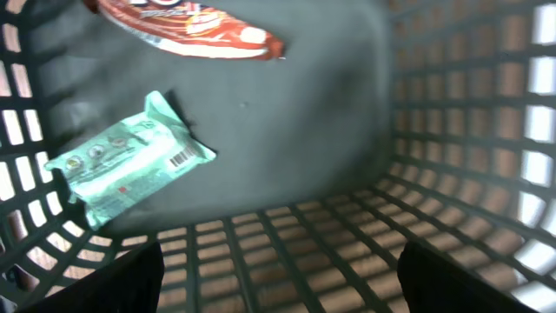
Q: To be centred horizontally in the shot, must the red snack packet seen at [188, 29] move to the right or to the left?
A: Right.
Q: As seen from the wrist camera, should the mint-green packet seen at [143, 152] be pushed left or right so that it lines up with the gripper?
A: Right.
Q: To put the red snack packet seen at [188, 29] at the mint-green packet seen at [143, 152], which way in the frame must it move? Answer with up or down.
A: Down.
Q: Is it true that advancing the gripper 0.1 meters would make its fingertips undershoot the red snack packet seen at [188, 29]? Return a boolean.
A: True
